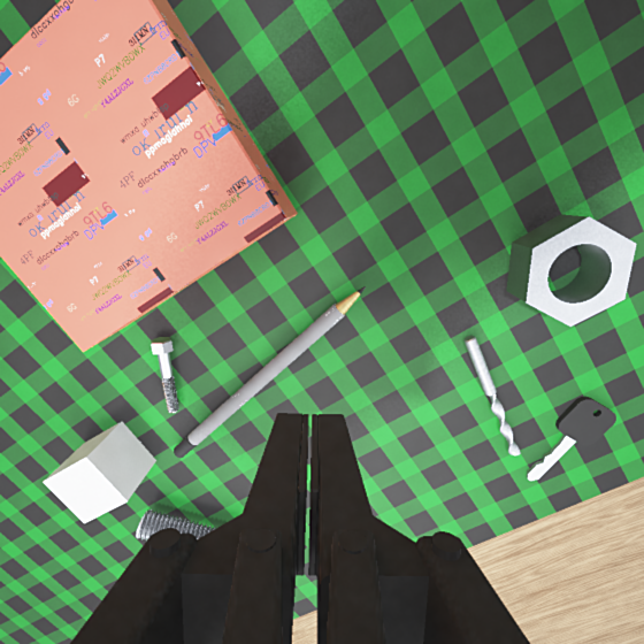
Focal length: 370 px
The key seen at [576, 429] sits 19 cm from the camera.
distance from the nut seen at [591, 277] to the block seen at [101, 473] is roughly 24 cm
The spot at pixel [612, 221] appears at a camera distance of 16 cm.
The range from the camera to the box seen at [122, 166] is 13 cm.
From the viewpoint of this photo, the bolt seen at [167, 370] is 19 cm away.
